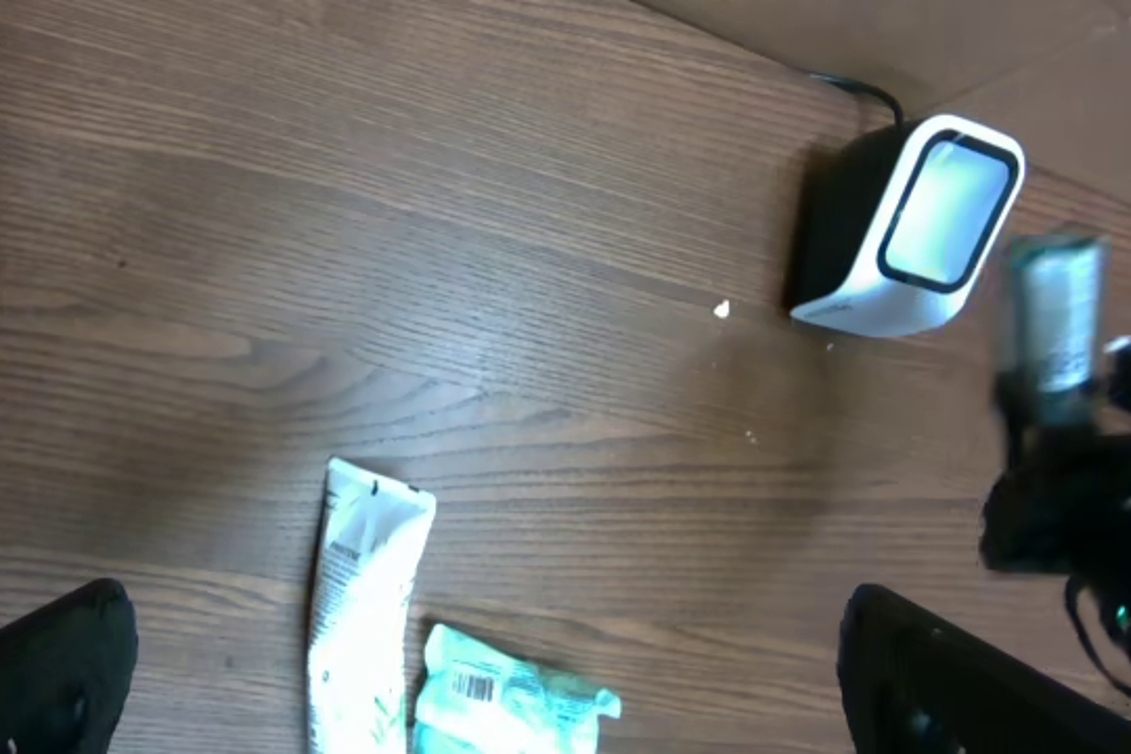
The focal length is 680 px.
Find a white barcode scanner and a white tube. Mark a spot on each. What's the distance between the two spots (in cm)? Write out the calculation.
White barcode scanner: pixel (910, 197), depth ≈ 38.2 cm
White tube: pixel (380, 512), depth ≈ 33.6 cm
Offset across the image ≈ 33.8 cm
Depth offset = 38.2 − 33.6 = 4.6 cm
Total distance = √(offset across the image² + depth offset²) = √(33.8² + 4.6²) = 34.1 cm
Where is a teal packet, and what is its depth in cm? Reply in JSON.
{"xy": [501, 704], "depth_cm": 35.8}
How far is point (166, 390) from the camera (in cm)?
34.7
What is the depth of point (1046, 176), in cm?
51.7
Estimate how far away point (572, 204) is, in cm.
40.8
